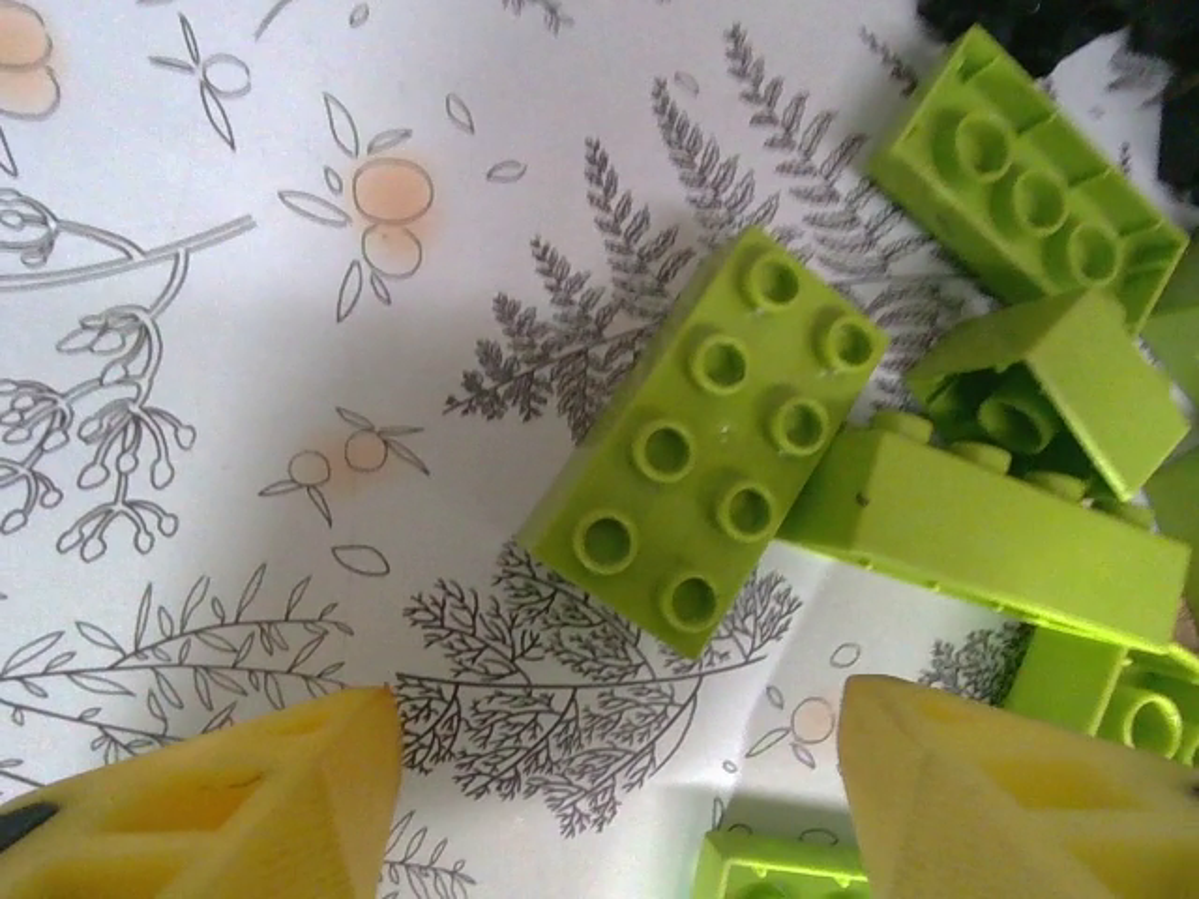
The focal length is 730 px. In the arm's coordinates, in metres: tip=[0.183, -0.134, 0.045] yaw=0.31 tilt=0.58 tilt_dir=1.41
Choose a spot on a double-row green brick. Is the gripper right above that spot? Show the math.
Double-row green brick: pixel (701, 450)
Where the gripper would land: (562, 660)
Offset right in the picture ≈ 0.018 m
Offset up in the picture ≈ 0.035 m
Picture right, in the arm's axes = (cos(yaw), sin(yaw)) = (cos(0.31), sin(0.31)) = (0.952, 0.305)
Picture up, in the arm's axes = (-sin(yaw), cos(yaw)) = (-0.305, 0.952)
Move = offset right × picture right + offset up × picture up = 0.018 × (0.952, 0.305) + 0.035 × (-0.305, 0.952) = (0.006, 0.039) m
New position = tip + move = (0.183, -0.134) + (0.006, 0.039) = (0.189, -0.095) m
Length of the move = √(0.006² + 0.039²) = 0.039 m
Lined up (within 0.02 m)? 0.039 ≥ 0.02, so no
